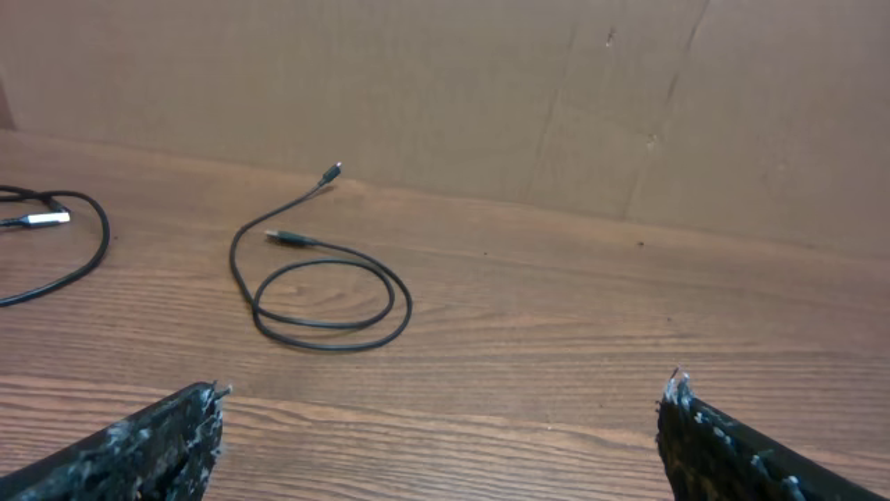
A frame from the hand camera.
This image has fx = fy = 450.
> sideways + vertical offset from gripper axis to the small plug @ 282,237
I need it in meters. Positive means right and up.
(-0.161, -0.111)
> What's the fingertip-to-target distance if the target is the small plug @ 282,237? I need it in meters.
0.388
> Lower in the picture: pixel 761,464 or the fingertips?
pixel 761,464
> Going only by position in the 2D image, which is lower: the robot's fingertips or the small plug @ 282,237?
the robot's fingertips
